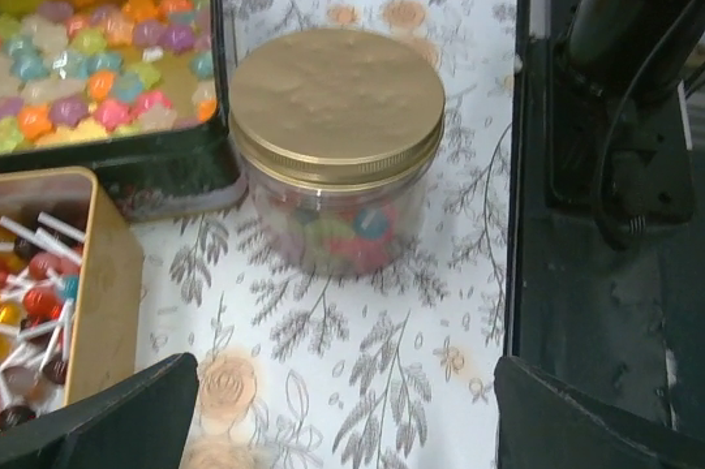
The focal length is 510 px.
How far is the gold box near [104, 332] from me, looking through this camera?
approximately 7.7 inches
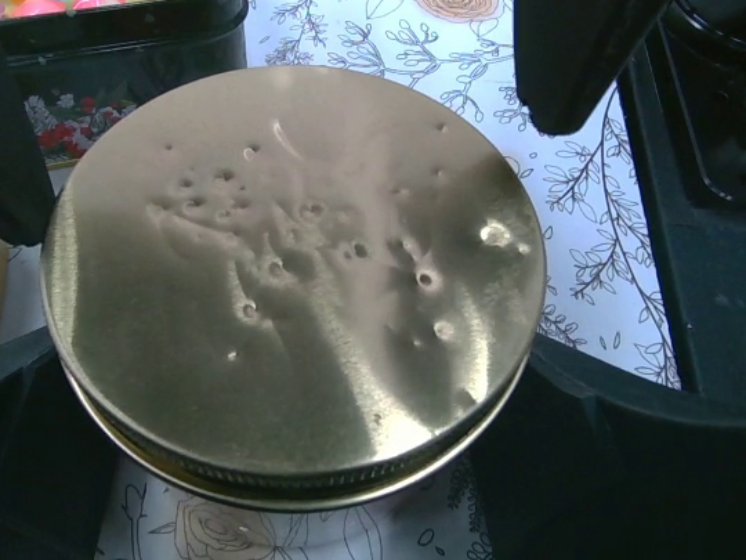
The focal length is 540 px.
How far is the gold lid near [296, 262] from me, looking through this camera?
approximately 3.3 inches
